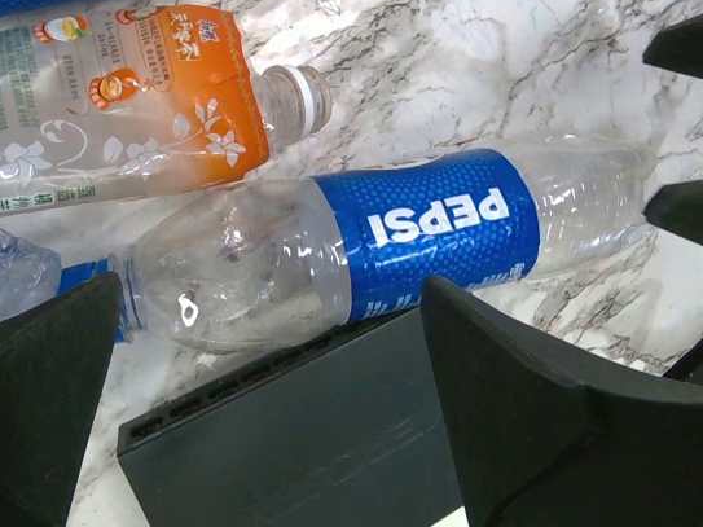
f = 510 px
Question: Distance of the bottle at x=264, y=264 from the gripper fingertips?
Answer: ~1.7 cm

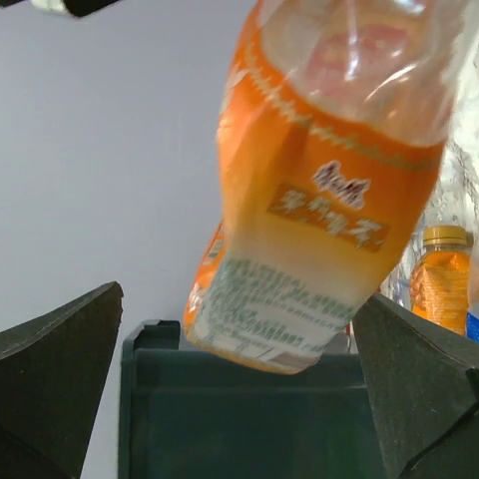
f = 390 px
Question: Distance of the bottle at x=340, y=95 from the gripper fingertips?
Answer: ~9.3 cm

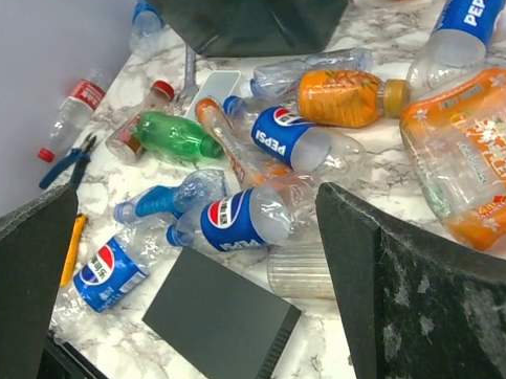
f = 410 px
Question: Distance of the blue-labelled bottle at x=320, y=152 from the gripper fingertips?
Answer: ~30.2 cm

